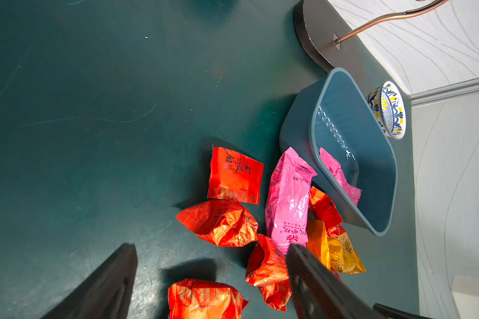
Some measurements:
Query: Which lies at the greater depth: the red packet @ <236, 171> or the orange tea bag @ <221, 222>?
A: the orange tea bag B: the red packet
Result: B: the red packet
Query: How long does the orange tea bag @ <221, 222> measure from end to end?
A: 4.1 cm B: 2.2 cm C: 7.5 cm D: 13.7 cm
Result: C: 7.5 cm
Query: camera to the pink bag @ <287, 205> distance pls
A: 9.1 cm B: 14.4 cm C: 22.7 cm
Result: C: 22.7 cm
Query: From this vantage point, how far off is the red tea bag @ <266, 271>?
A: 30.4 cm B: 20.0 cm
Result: B: 20.0 cm
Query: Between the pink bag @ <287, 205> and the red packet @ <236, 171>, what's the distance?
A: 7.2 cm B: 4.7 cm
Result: A: 7.2 cm
